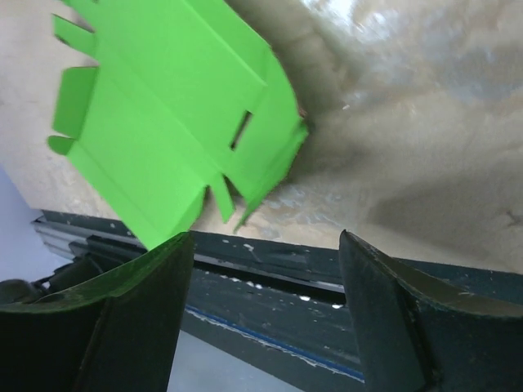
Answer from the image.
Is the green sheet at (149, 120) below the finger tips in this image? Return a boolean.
false
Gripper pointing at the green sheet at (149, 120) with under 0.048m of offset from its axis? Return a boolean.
false
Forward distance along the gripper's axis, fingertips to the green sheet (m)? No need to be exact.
0.10m
